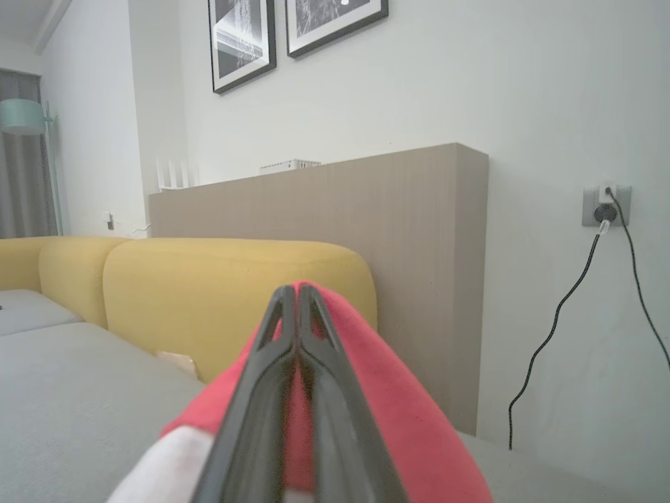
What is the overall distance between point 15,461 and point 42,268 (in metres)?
2.028

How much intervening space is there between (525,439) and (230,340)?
84.4 cm

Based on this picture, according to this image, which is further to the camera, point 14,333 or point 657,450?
point 14,333

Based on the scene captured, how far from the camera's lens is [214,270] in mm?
837

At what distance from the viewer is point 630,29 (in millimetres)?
765

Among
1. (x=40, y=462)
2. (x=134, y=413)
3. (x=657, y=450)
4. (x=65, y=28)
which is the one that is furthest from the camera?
(x=65, y=28)

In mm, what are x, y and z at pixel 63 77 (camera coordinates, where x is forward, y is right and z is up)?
(2268, -1979, 1280)

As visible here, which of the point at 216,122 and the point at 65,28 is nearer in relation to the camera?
the point at 216,122

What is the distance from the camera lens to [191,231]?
1.422 meters

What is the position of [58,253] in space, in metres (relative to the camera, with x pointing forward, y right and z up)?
(1.683, -1.514, -0.009)

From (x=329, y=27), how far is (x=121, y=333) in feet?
4.400

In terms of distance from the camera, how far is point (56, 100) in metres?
2.407

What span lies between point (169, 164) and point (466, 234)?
1.500 meters

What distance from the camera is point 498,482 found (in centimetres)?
46.9

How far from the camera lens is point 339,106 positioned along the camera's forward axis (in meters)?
1.216

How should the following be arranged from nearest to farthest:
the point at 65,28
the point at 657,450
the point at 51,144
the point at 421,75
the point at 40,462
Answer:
the point at 40,462 → the point at 657,450 → the point at 421,75 → the point at 65,28 → the point at 51,144

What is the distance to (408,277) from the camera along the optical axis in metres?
0.852

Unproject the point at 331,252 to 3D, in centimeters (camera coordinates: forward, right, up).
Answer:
(78.0, -1.0, -0.3)

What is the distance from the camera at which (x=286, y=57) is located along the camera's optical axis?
1.340m

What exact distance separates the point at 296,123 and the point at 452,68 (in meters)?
0.583

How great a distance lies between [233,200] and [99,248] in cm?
71.4

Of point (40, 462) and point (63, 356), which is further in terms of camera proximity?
point (63, 356)

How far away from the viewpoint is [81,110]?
208.5 centimetres
